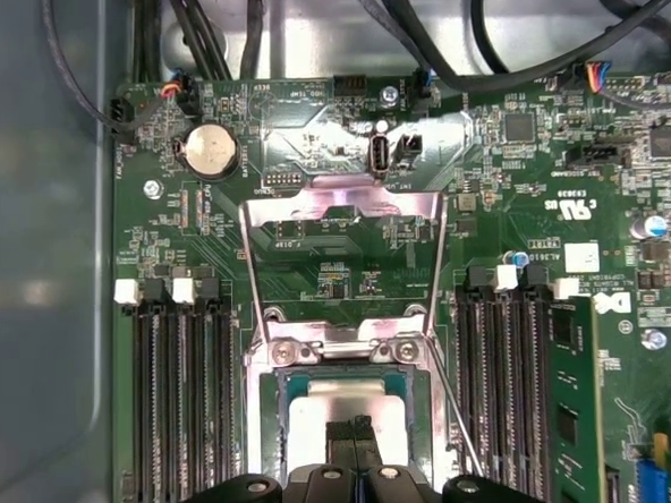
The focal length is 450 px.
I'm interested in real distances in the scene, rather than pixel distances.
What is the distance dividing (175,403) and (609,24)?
0.241 m

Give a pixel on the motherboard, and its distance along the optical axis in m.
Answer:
(306, 137), 0.180 m

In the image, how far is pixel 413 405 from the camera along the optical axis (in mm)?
169

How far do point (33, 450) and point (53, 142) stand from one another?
9.5 cm

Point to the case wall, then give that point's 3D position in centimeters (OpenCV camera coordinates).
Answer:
[33,263], at (-9.0, 0.4, 13.1)

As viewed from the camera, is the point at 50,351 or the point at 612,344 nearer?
the point at 50,351

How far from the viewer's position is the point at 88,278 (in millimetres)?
162

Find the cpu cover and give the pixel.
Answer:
[345,211]

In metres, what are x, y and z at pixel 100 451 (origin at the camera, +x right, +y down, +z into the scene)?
(-0.088, 0.075, 0.164)

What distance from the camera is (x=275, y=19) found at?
0.198 m

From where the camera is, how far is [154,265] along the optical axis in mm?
175

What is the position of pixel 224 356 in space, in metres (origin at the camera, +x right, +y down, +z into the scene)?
(-0.042, 0.040, 0.169)

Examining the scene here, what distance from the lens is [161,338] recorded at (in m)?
0.169

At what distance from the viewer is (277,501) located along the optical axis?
97mm

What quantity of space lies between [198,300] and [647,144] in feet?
0.615

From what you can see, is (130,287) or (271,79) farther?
(271,79)

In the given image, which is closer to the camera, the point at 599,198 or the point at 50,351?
the point at 50,351

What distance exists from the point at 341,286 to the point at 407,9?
3.82 inches

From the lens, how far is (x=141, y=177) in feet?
0.582

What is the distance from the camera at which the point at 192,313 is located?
0.169 m
